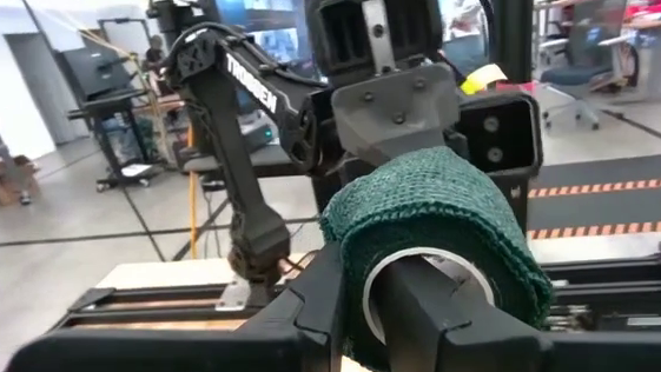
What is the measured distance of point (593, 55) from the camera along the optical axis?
12.685ft

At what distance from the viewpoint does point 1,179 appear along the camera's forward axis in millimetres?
3826

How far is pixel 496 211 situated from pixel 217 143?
1.502 ft

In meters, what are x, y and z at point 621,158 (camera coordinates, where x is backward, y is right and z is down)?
(-2.887, 2.205, -0.209)

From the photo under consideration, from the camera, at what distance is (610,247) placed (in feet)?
2.145

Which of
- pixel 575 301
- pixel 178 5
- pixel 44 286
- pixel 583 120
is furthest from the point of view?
pixel 583 120

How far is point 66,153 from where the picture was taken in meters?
5.091

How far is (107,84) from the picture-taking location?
3727 millimetres

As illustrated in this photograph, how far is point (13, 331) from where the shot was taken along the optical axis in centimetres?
211.1

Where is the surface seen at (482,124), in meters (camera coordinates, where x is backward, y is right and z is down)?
(-0.220, 0.087, -0.035)

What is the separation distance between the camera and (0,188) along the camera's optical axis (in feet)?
12.598

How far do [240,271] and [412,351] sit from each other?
1.792ft

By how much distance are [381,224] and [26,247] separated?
403.5 centimetres

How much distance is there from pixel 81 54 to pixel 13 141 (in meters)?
1.851

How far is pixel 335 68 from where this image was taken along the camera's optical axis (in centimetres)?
19.6

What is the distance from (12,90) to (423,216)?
19.846 ft

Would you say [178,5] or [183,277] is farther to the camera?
[178,5]

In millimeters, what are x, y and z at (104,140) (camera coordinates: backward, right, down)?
(-3664, -2197, -440)

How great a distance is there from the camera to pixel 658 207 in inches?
87.23

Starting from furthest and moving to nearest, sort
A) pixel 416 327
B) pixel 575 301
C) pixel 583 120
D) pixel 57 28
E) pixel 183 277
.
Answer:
pixel 57 28
pixel 583 120
pixel 183 277
pixel 575 301
pixel 416 327

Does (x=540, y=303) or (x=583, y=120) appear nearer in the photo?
(x=540, y=303)

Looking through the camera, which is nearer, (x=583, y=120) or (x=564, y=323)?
(x=564, y=323)

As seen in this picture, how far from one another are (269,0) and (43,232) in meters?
3.460
